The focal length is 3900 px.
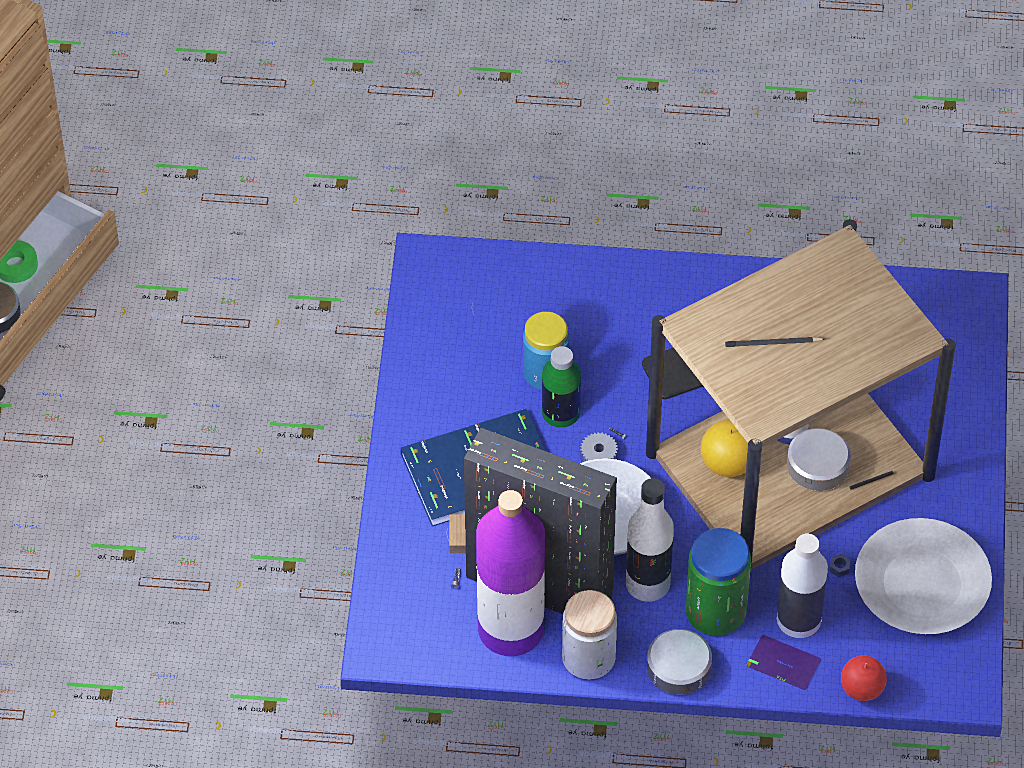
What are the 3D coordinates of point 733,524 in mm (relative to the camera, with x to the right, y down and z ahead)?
(299, 189, 5257)

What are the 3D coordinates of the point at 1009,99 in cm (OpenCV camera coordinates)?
(82.6, -47.2, 647.9)

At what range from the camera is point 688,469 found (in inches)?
208.98

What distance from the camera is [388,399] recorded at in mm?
5395

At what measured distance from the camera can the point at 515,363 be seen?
543.0 cm

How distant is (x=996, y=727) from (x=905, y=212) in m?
1.44

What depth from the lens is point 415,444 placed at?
209.87 inches

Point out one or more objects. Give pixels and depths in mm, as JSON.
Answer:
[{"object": "jar", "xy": [589, 634], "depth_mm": 5044}]

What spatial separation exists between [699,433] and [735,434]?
9.8 centimetres

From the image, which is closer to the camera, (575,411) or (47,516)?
(575,411)

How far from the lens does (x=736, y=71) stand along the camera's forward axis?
6.51 metres

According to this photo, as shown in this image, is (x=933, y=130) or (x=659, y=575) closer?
(x=659, y=575)

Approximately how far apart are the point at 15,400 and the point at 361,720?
803 mm

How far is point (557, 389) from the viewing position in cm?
529.3

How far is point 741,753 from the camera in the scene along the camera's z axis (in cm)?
577.2

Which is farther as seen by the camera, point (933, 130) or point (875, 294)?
point (933, 130)

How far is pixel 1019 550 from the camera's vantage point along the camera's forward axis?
5.97m

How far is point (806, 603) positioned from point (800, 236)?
1.32 metres
